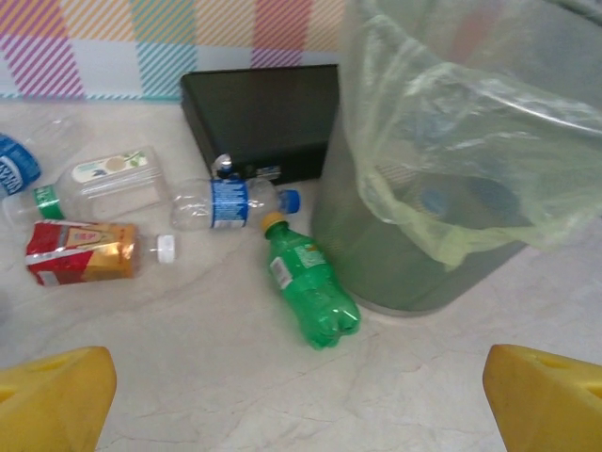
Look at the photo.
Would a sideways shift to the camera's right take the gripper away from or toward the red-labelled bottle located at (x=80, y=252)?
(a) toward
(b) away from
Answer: b
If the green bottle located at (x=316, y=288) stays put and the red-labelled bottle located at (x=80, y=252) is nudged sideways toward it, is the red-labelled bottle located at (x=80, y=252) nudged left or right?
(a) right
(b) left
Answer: a
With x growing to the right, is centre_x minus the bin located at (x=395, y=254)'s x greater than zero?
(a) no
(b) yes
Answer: a
